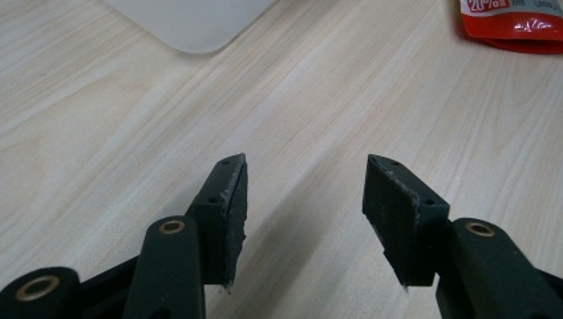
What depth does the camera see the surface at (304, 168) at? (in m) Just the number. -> 0.142
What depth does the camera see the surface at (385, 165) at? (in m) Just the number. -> 0.091
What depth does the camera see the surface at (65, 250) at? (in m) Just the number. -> 0.115
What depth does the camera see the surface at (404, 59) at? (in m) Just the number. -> 0.180
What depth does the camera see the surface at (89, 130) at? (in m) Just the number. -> 0.135
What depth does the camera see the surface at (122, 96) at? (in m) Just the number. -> 0.144
